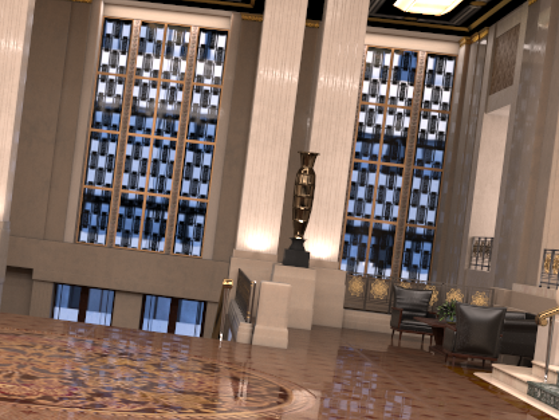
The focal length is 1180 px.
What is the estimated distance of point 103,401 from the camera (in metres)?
8.77

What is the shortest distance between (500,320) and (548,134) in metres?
5.66

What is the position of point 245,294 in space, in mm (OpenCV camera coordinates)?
(-460, 1143, 16000)

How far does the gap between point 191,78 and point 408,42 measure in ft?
16.6

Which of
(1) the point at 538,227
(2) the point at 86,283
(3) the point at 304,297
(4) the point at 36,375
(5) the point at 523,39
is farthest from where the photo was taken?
(2) the point at 86,283

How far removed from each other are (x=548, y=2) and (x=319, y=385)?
11.4 meters

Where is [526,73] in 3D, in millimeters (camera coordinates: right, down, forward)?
(4441, -2480, 22351)

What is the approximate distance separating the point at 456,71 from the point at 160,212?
24.7ft

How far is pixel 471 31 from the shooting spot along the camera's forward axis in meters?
27.0

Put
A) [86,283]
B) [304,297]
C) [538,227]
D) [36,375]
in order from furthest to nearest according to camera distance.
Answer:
[86,283]
[538,227]
[304,297]
[36,375]

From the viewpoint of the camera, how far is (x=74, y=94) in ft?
88.1

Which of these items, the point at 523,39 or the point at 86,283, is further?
the point at 86,283

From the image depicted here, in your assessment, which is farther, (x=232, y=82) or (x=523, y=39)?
(x=232, y=82)

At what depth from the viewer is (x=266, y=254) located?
2030 cm

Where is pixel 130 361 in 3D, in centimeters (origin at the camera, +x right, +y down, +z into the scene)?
(-146, 149, 1151)

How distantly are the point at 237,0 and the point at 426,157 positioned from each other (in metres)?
5.70

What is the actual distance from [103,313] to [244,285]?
35.3ft

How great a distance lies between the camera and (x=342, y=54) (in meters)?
20.5

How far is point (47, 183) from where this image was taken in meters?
26.7

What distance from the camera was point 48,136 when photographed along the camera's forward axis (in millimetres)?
26743

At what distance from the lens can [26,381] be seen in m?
9.24

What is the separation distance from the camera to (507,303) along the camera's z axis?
800 inches

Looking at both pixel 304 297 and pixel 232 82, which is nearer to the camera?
pixel 304 297
